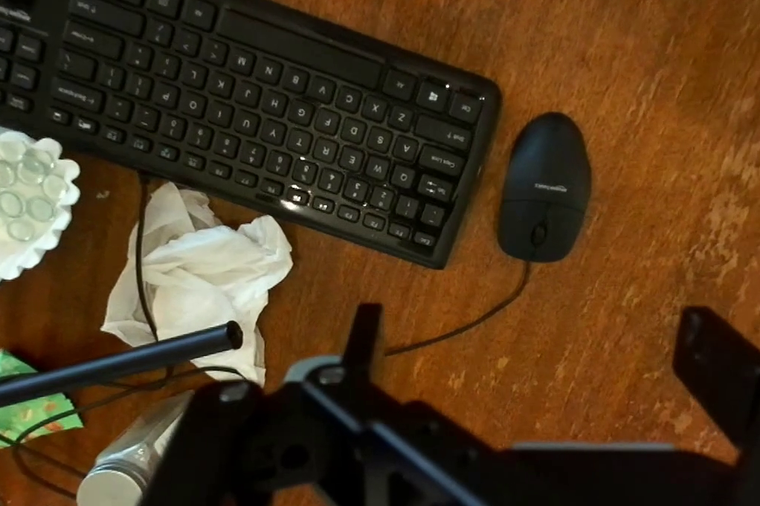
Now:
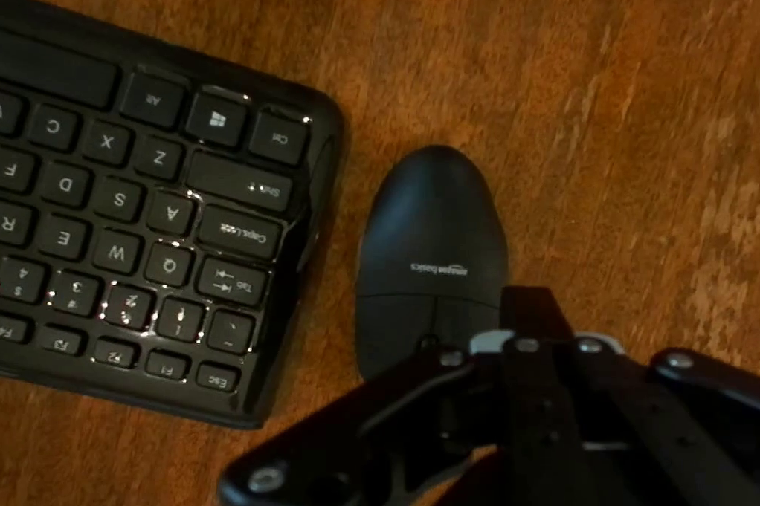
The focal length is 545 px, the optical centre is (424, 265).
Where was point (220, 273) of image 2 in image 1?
[429, 182]
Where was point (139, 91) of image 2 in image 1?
[393, 80]
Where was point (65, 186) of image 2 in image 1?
[353, 131]
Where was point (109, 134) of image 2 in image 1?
[376, 104]
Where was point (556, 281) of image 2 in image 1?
[620, 199]
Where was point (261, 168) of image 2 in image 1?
[455, 124]
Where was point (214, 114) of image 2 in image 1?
[431, 93]
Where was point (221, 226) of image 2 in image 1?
[432, 157]
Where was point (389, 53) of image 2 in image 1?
[530, 54]
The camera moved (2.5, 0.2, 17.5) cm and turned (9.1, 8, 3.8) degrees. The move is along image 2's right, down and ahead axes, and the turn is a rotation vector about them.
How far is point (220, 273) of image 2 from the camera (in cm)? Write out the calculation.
Match in image 1: (429, 182)
Lens distortion: small
With the camera's turn undone = (429, 182) rotated by (-9.1, -8, -3.8) degrees = (350, 271)
Parallax in x = 350 - 220 = 130 px
Pixels from centre = 350 - 424 = -74 px
Depth = (focal length * move right - pixels from centre * move ahead) / parallax = (545 * 2.5 - (-74) * 17.5) / 130 = (1362.5 - (-1295)) / 130 = 2657.5 / 130 = 20.4 cm
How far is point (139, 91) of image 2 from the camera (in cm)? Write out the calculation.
Match in image 1: (393, 80)
Lens distortion: small
With the camera's turn undone = (393, 80) rotated by (-9.1, -8, -3.8) degrees = (309, 175)
Parallax in x = 309 - 139 = 170 px
Pixels from centre = 309 - 424 = -115 px
Depth = (focal length * move right - pixels from centre * move ahead) / parallax = (545 * 2.5 - (-115) * 17.5) / 170 = (1362.5 - (-2012.5)) / 170 = 3375 / 170 = 19.9 cm
